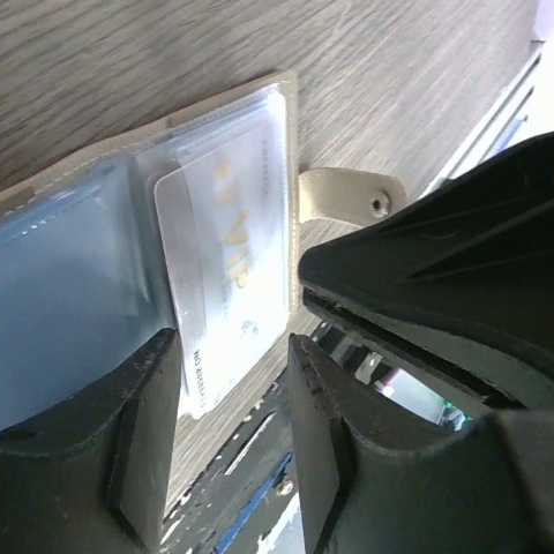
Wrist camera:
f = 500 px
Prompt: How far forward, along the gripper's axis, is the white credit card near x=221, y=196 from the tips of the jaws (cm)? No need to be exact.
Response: 3 centimeters.

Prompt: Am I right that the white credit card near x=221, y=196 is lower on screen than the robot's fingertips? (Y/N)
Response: N.

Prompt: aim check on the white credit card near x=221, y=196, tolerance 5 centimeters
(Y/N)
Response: Y.

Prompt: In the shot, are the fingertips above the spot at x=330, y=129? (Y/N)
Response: N.

